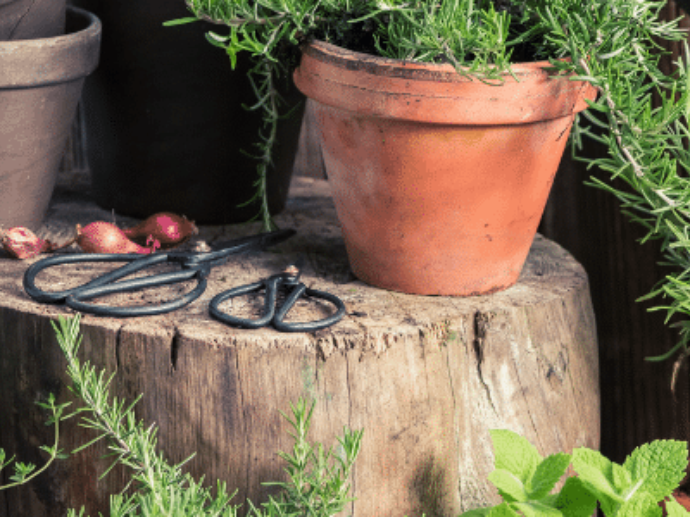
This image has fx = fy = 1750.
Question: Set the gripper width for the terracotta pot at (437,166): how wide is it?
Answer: The width of the terracotta pot at (437,166) is 16.8 cm.

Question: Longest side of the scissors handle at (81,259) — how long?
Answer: Based on the photo, the length of the scissors handle at (81,259) is estimated at 9.0 cm.

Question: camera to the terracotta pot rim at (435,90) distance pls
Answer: Along the camera's viewing axis, the terracotta pot rim at (435,90) is 100.7 cm out.

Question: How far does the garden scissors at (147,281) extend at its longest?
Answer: End to end, the garden scissors at (147,281) spans about 17.0 cm.

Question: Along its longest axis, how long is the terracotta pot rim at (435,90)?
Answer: The maximum extent of the terracotta pot rim at (435,90) is roughly 17.1 cm.

